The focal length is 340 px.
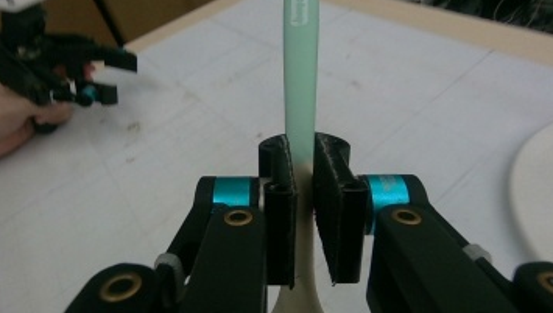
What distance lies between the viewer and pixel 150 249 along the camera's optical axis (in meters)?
0.27

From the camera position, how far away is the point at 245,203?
0.08 meters

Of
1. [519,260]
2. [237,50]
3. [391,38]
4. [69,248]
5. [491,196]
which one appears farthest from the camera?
[237,50]

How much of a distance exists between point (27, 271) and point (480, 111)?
412 millimetres

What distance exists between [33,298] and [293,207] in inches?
11.07

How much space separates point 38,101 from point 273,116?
9.01 inches

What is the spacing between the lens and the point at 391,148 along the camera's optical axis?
293 millimetres

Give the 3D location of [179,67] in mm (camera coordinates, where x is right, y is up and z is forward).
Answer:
(-135, 124, 464)

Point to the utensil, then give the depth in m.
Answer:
[299, 58], 0.093 m

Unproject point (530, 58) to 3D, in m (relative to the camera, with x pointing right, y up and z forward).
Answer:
(0.262, 0.102, 0.354)

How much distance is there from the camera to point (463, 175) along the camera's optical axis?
262 mm

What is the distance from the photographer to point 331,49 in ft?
1.38

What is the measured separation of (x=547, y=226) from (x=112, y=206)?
1.086 feet

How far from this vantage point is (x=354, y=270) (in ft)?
0.27

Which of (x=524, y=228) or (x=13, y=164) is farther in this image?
(x=13, y=164)

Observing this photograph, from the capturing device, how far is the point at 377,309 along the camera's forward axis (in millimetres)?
75

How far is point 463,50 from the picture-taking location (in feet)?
1.22

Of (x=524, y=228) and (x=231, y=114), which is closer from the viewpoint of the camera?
(x=524, y=228)
